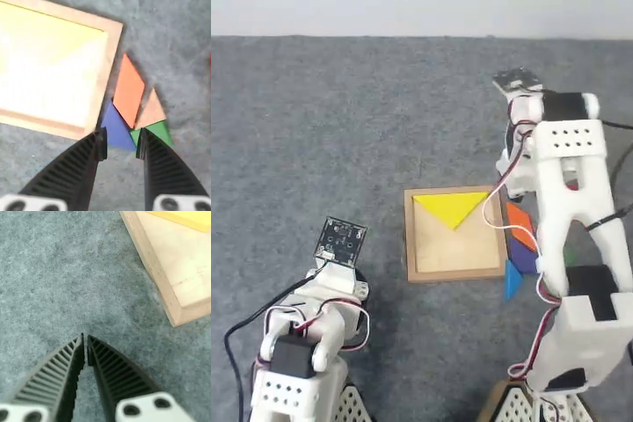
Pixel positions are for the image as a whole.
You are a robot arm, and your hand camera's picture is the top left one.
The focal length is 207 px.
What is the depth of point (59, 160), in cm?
9.5
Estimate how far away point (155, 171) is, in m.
0.092
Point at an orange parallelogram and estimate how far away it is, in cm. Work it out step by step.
Position in the image: (129, 90)
Edges: (116, 88), (143, 94)
Size in the image = sqrt((143 - 116)^2 + (94 - 88)^2) = 28 px
Real size ≈ 2.6 cm
Depth = focal length * real size / size in the image = 207 * 2.6 / 28 = 19.2 cm
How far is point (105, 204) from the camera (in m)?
0.260
